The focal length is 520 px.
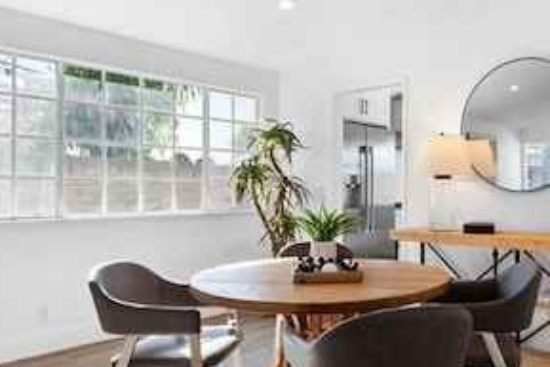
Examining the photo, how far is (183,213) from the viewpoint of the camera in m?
4.50

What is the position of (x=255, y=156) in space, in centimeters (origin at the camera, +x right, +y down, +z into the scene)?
(-12, -22, 438)

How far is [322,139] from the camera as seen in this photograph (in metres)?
4.81

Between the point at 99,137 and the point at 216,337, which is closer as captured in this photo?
the point at 216,337

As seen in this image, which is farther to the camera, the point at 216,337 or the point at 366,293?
the point at 216,337

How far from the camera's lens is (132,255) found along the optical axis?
4210mm

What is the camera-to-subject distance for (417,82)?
13.0 ft

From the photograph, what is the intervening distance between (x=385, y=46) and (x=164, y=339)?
114 inches

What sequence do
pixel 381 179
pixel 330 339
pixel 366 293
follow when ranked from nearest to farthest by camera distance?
pixel 330 339 → pixel 366 293 → pixel 381 179

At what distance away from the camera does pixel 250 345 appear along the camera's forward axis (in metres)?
3.74

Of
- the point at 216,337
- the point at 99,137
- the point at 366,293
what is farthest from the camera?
the point at 99,137

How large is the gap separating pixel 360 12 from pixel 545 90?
1.76 m

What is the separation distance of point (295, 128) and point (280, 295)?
3.34 metres

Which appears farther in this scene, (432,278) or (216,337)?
(216,337)

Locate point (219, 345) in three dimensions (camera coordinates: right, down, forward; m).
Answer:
(-0.22, 0.71, 2.34)

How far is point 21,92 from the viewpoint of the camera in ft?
12.4

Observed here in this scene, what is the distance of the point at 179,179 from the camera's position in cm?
456

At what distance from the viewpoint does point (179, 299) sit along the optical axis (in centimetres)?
267

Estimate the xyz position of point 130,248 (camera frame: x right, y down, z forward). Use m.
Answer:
(-1.05, 0.49, 4.21)

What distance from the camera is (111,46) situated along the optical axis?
413 centimetres

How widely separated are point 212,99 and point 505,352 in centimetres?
344

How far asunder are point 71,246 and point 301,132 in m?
2.17

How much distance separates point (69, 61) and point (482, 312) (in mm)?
3286
